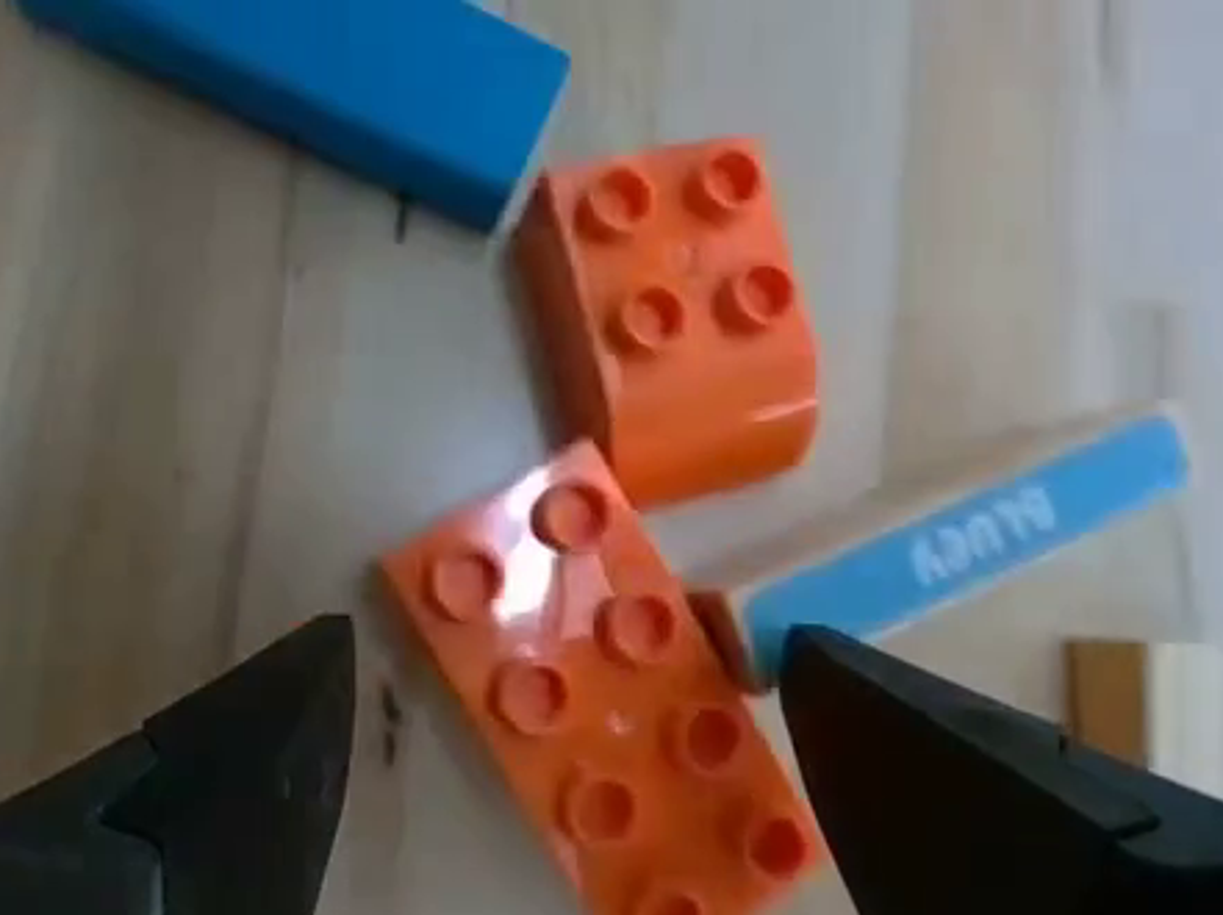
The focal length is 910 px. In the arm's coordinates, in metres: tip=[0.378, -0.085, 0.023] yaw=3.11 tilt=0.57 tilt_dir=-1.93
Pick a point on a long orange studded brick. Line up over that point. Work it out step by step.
Long orange studded brick: at (608, 725)
Where the gripper would land: (580, 660)
Gap right in the image ≈ 0.004 m
Gap up in the image ≈ -0.008 m
Image right, in the arm's axes = (cos(yaw), sin(yaw)) = (cos(3.11), sin(3.11)) = (-1.000, 0.032)
Image up, in the arm's axes = (-sin(yaw), cos(yaw)) = (-0.032, -1.000)
Move = gap right * image right + gap up * image up = 0.004 * (-1.000, 0.032) + (-0.008) * (-0.032, -1.000) = (-0.004, 0.008) m
Goal = tip + move = (0.378, -0.085) + (-0.004, 0.008) = (0.374, -0.077) m
Length of the move = sqrt((-0.004)^2 + 0.008^2) = 0.009 m
Lined up to begin with (within 0.02 m)? 0.009 < 0.02, so yes
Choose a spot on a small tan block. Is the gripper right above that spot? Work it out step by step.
Small tan block: at (1107, 691)
Where the gripper would land: (580, 660)
Gap right in the image ≈ 0.090 m
Gap up in the image ≈ -0.005 m
Image right, in the arm's axes = (cos(yaw), sin(yaw)) = (cos(3.11), sin(3.11)) = (-1.000, 0.032)
Image up, in the arm's axes = (-sin(yaw), cos(yaw)) = (-0.032, -1.000)
Move = gap right * image right + gap up * image up = 0.090 * (-1.000, 0.032) + (-0.005) * (-0.032, -1.000) = (-0.090, 0.008) m
Goal = tip + move = (0.378, -0.085) + (-0.090, 0.008) = (0.288, -0.077) m
Length of the move = sqrt((-0.090)^2 + 0.008^2) = 0.090 m
Lined up (within 0.02 m)? 0.090 >= 0.02, so no
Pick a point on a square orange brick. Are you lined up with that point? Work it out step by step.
Square orange brick: at (672, 314)
Where the gripper would land: (580, 660)
Gap right in the image ≈ 0.013 m
Gap up in the image ≈ 0.043 m
Image right, in the arm's axes = (cos(yaw), sin(yaw)) = (cos(3.11), sin(3.11)) = (-1.000, 0.032)
Image up, in the arm's axes = (-sin(yaw), cos(yaw)) = (-0.032, -1.000)
Move = gap right * image right + gap up * image up = 0.013 * (-1.000, 0.032) + 0.043 * (-0.032, -1.000) = (-0.014, -0.043) m
Goal = tip + move = (0.378, -0.085) + (-0.014, -0.043) = (0.364, -0.128) m
Length of the move = sqrt((-0.014)^2 + (-0.043)^2) = 0.045 m
Lined up (within 0.02 m)? 0.045 >= 0.02, so no
